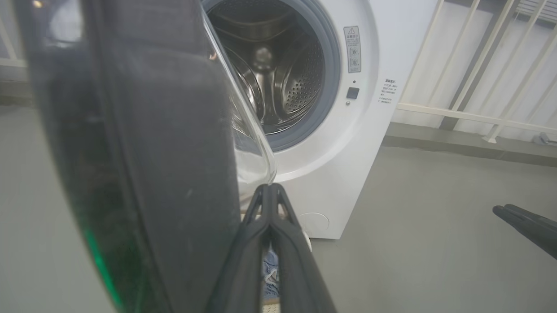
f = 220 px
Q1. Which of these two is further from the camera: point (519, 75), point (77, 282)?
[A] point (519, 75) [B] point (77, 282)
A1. A

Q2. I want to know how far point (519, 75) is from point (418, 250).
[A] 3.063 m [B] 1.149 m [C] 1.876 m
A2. B

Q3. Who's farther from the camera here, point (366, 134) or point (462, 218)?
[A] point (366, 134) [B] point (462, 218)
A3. B

